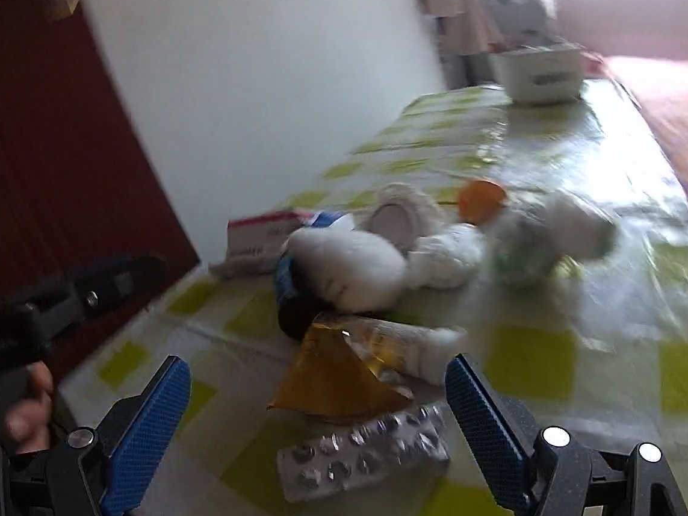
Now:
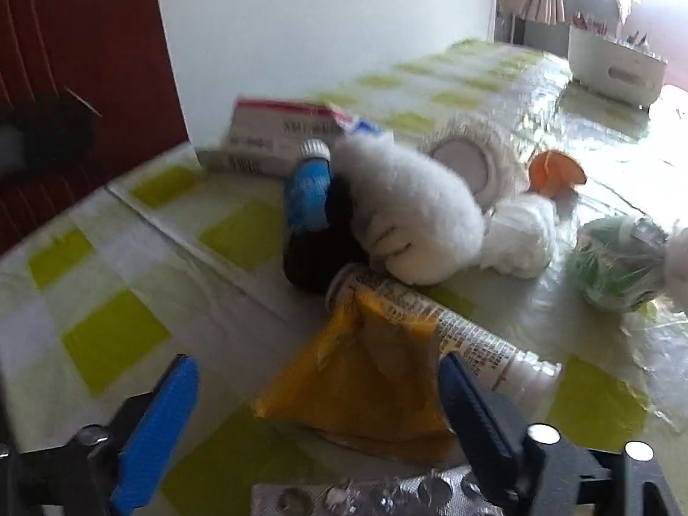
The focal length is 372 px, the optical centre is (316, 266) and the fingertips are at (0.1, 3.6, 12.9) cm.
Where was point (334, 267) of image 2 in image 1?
[310, 318]
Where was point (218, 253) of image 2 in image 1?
[240, 333]
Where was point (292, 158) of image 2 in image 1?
[277, 255]
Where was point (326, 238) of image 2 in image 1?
[299, 301]
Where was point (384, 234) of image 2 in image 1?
[327, 286]
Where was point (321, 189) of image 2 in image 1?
[287, 272]
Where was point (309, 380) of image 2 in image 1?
[294, 382]
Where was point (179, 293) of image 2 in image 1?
[217, 365]
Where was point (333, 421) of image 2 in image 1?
[324, 407]
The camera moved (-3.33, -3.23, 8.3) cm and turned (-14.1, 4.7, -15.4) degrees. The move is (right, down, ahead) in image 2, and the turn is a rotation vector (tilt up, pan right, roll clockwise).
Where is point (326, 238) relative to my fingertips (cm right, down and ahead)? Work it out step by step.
Same point in image 1: (299, 301)
Lens distortion: small
Corrected for the turn = (299, 301) rotated by (14.1, -4.7, 15.4) degrees = (272, 200)
Shift in x = 272 − 326 = -54 px
Pixels from centre = 272 − 316 = -44 px
Depth = (focal length × move right − pixels from centre × move ahead) ÷ shift = (372 × (-3.33) − (-44) × 8.3) ÷ (-54) = (-1238.76 − (-365.2)) ÷ (-54) = -873.56 ÷ (-54) = 16.2 cm
Right of the camera = (x − centre x) × depth ÷ focal length = (326 − 316) × 16.2 ÷ 372 = 0.4 cm
Down from the camera = (y − centre y) × depth ÷ focal length = (238 − 266) × 16.2 ÷ 372 = -1.2 cm
Offset = (right, down, depth) − fingertips = (0.4, -1.2, 16.2) − (0.1, 3.6, 12.9) = (0.3, -4.8, 3.3) cm
Would closing now pinch that exact spot? no
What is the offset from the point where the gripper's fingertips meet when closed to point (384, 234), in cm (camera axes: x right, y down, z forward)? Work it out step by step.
Same point in image 1: (327, 286)
Lens distortion: small
Corrected for the turn = (327, 286) rotated by (14.1, -4.7, 15.4) degrees = (303, 193)
Shift in x = 303 − 384 = -81 px
Pixels from centre = 303 − 316 = -13 px
Depth = (focal length × move right − pixels from centre × move ahead) ÷ shift = (372 × (-3.33) − (-13) × 8.3) ÷ (-81) = (-1238.76 − (-107.9)) ÷ (-81) = -1130.86 ÷ (-81) = 14.0 cm
Right of the camera = (x − centre x) × depth ÷ focal length = (384 − 316) × 14.0 ÷ 372 = 2.6 cm
Down from the camera = (y − centre y) × depth ÷ focal length = (234 − 266) × 14.0 ÷ 372 = -1.2 cm
Offset = (right, down, depth) − fingertips = (2.6, -1.2, 14.0) − (0.1, 3.6, 12.9) = (2.5, -4.8, 1.1) cm
Would closing now pinch that exact spot? no
